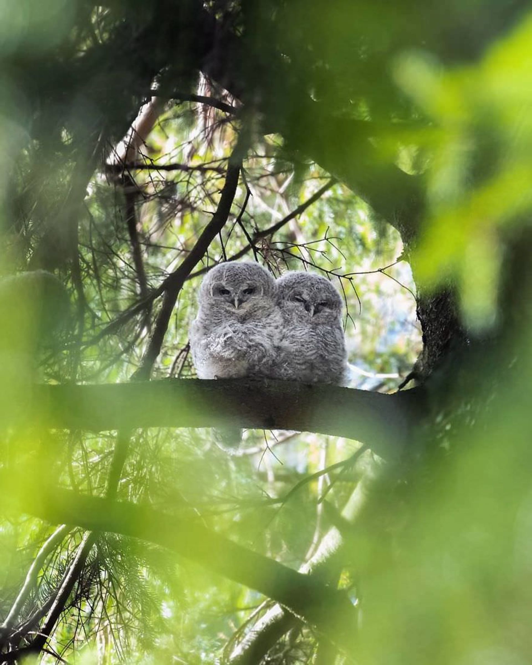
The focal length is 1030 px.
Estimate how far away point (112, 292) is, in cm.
171.4
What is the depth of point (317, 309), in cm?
169.7
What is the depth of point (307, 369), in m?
1.61
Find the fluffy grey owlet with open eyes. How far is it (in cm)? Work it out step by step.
Pixel: (235, 326)
Endpoints: (222, 443), (242, 263)
Span in the image = sqrt((242 - 222)^2 + (443 - 263)^2) = 181 px
Physical span ≈ 29.0 cm
Depth = focal length * physical span / span in the image = 1030 * 29.0 / 181 = 165.0 cm
